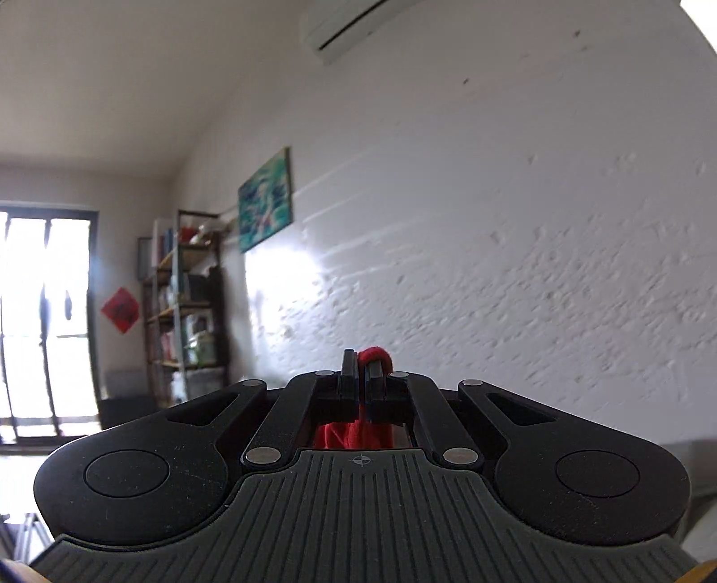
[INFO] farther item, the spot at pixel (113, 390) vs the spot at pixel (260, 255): the spot at pixel (113, 390)
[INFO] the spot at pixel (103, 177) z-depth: 2.47 m
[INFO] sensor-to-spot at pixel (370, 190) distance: 1.12 m
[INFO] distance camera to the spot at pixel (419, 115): 0.98 m
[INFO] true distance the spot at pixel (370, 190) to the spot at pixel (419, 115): 0.31 m
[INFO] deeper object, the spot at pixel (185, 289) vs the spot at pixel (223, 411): the spot at pixel (185, 289)
